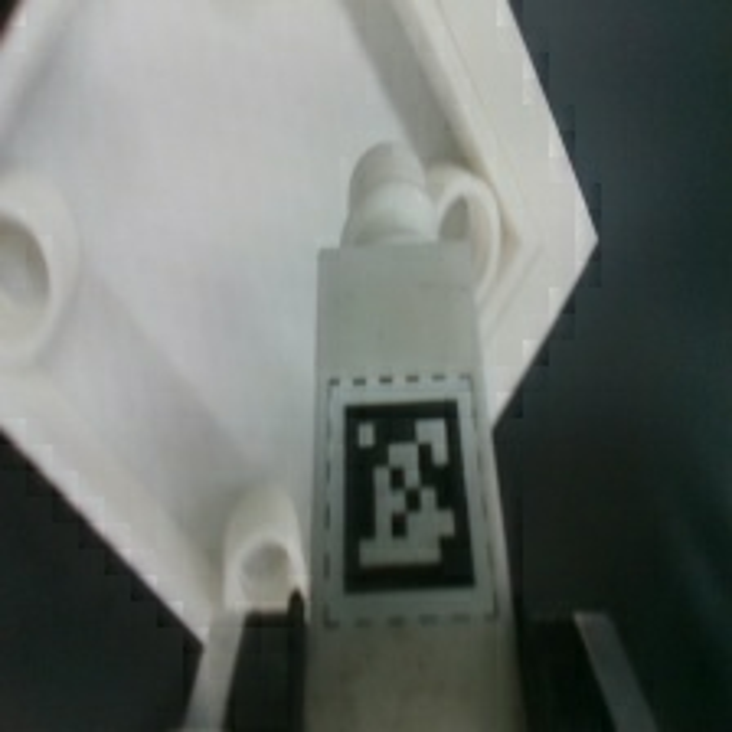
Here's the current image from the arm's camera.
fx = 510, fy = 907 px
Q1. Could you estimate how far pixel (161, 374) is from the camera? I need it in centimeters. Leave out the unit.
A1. 21.4

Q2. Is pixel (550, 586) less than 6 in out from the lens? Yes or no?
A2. No.

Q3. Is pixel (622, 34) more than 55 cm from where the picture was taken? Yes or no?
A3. No.

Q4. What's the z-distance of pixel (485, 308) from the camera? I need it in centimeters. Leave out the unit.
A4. 22.0

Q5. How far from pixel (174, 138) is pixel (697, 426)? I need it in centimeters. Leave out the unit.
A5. 30.0

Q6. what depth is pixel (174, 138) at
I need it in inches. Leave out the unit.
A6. 7.8

